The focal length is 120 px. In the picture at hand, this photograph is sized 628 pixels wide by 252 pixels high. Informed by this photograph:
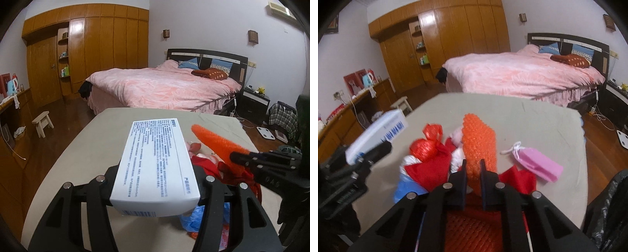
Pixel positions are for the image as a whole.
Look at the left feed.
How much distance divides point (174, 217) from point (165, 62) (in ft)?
9.092

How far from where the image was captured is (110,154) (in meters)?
0.262

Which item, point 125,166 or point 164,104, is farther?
point 164,104

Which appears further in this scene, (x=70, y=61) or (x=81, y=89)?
(x=70, y=61)

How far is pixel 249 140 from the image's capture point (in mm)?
301

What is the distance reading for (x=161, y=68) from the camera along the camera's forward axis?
7.433 ft

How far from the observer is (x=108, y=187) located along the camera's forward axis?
69mm

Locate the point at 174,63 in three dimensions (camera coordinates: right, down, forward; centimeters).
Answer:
(40.3, -138.6, 229.9)

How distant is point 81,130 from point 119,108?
1.127 meters

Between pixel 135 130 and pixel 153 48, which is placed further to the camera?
pixel 153 48

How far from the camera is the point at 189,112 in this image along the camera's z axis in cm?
45.5

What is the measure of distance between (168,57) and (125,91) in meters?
2.595

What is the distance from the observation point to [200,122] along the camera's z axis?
390mm

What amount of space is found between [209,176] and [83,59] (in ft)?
10.177

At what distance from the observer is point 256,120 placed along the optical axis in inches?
54.79

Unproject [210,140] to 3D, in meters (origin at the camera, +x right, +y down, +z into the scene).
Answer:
(0.102, 0.026, 0.207)

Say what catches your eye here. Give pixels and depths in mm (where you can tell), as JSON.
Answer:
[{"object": "wooden wardrobe", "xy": [96, 48], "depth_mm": 2159}, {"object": "small stool", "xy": [42, 122]}, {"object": "pink cover", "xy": [160, 87], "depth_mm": 700}, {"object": "grey table", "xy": [93, 139], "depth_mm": 305}]

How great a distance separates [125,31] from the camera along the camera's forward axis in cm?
237.1
